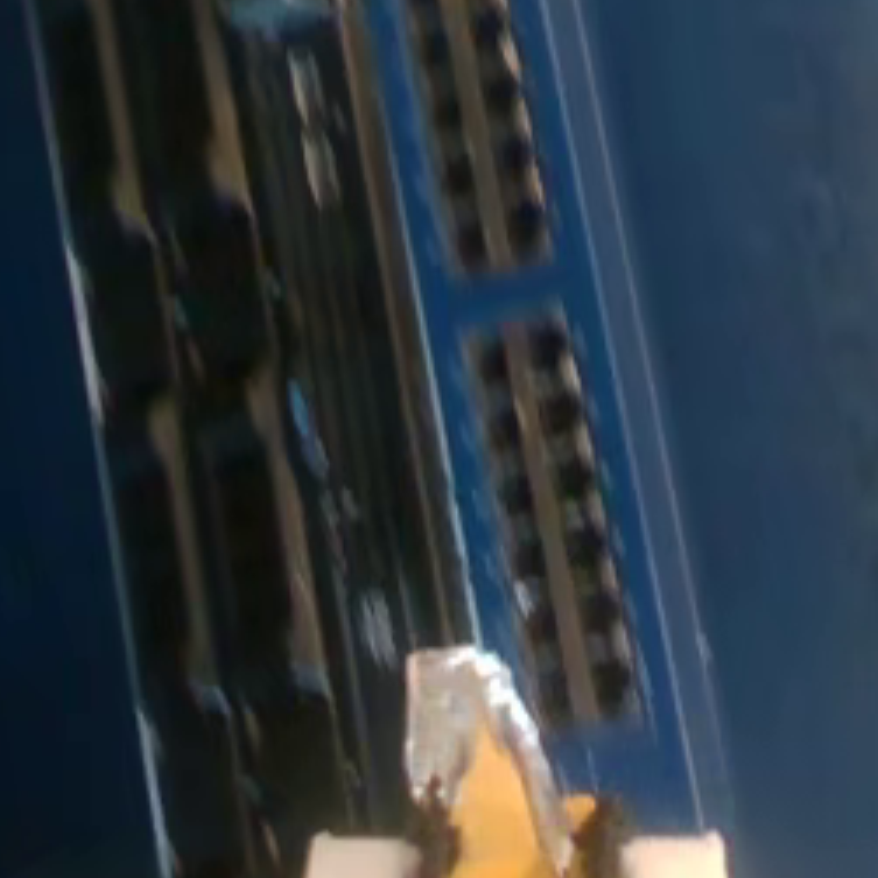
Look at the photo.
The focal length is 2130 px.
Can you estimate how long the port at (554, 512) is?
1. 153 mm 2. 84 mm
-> 2.
